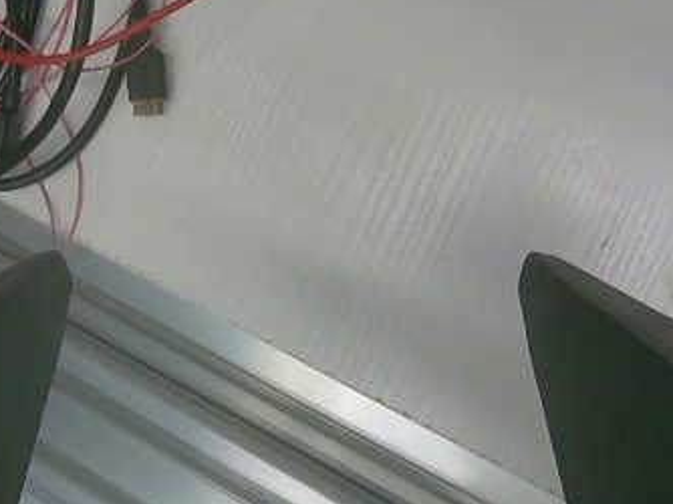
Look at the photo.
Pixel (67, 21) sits 31.3 cm from the camera.
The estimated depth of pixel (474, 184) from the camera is 28.7 cm.
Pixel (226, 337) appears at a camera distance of 30.8 cm.
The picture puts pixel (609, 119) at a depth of 27.8 cm.
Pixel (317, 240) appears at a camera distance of 29.9 cm.
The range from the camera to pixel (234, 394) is 30.8 cm.
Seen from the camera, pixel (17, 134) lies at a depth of 31.6 cm.
